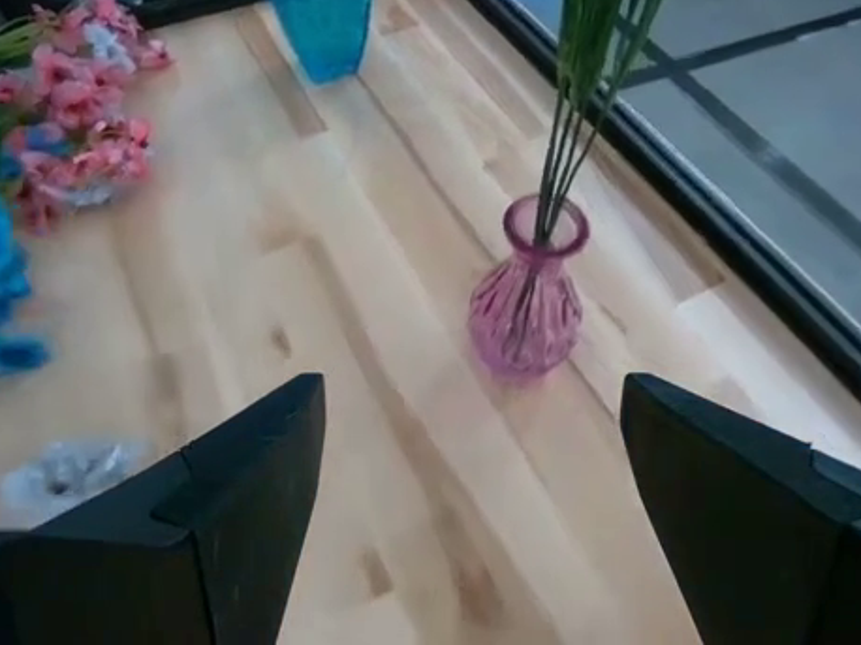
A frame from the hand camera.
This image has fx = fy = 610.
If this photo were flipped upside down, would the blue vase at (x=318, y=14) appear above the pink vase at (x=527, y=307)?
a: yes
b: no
b
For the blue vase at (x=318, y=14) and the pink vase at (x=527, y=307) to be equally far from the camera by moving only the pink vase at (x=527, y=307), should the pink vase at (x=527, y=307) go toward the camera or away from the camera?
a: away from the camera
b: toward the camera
a
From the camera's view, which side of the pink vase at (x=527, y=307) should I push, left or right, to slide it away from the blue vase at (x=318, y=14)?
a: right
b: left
b
